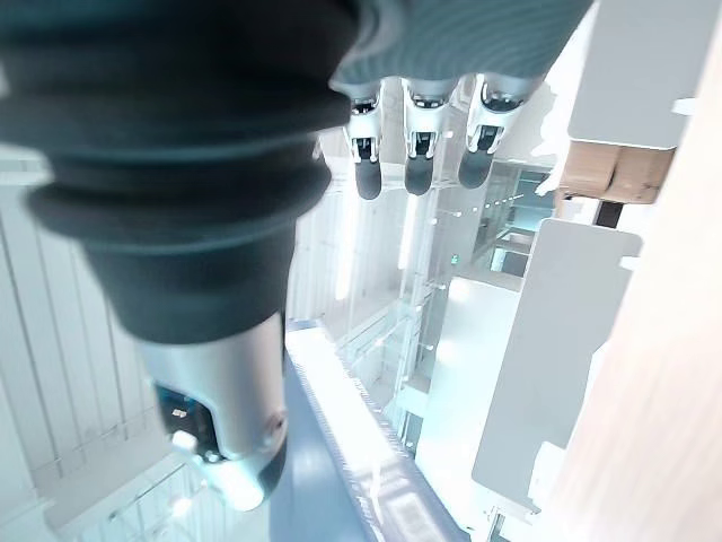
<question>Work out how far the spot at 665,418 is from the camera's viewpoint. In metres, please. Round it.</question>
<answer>About 0.13 m</answer>
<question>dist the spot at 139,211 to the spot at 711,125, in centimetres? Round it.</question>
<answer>About 16 cm</answer>
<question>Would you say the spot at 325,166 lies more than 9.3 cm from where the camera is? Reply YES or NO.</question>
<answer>NO</answer>
